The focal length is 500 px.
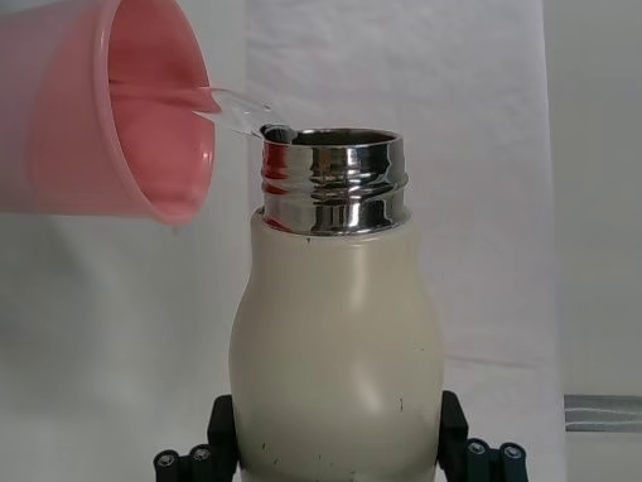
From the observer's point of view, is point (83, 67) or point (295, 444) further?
point (295, 444)

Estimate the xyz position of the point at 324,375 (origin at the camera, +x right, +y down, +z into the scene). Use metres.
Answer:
(0.001, 0.037, 0.136)

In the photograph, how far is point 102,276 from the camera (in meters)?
0.247

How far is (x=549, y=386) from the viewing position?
1.627ft

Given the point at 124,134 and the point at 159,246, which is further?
the point at 159,246

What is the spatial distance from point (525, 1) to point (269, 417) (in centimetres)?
54.0

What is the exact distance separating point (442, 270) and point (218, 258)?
23.7 centimetres

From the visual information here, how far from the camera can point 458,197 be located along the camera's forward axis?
1.706ft

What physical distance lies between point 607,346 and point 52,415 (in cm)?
73.9

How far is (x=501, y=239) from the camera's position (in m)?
0.510

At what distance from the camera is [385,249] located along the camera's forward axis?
13.4 centimetres

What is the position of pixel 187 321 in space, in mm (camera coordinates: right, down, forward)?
(-92, 55, 341)

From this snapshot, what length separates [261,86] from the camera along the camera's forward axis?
56.3 centimetres

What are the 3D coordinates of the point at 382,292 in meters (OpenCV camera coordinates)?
(0.017, 0.014, 0.137)

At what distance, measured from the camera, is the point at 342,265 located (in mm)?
132

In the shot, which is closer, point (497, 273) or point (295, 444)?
point (295, 444)

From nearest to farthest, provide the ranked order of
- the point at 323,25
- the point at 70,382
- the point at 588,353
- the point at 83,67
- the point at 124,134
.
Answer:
the point at 83,67 → the point at 124,134 → the point at 70,382 → the point at 323,25 → the point at 588,353

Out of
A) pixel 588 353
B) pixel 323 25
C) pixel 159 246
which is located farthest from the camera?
pixel 588 353

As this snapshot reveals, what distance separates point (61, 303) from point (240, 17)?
368mm

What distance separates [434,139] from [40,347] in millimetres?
430

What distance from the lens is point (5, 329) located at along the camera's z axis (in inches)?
7.26

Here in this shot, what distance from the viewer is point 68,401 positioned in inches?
8.56

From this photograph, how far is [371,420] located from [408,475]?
24 millimetres
